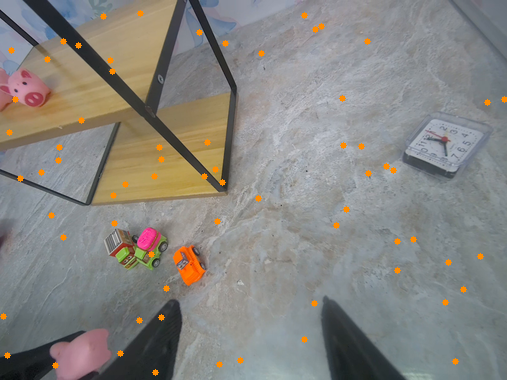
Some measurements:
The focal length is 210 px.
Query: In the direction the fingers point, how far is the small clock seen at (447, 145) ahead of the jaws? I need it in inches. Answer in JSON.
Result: {"answer_in": 6.6}
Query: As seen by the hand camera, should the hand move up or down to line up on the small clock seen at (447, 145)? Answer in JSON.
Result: {"answer": "up"}
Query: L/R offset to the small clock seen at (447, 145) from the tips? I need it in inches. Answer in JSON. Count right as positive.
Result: {"right_in": 8.6}
